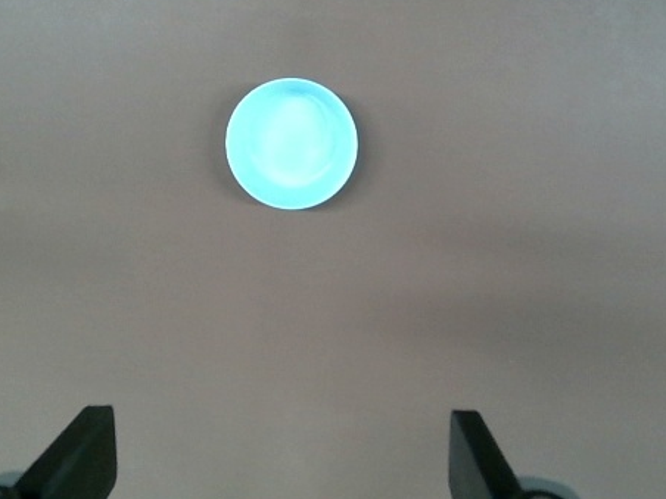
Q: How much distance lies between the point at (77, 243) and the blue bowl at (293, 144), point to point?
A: ~246 mm
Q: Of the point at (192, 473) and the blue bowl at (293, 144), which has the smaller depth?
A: the blue bowl at (293, 144)
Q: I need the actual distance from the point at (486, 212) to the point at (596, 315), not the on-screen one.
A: ~166 mm
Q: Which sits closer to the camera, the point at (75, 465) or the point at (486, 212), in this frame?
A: the point at (75, 465)
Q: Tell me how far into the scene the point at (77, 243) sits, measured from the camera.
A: ~582 mm
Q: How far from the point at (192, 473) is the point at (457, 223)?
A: ~412 mm
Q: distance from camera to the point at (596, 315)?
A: ~610 mm
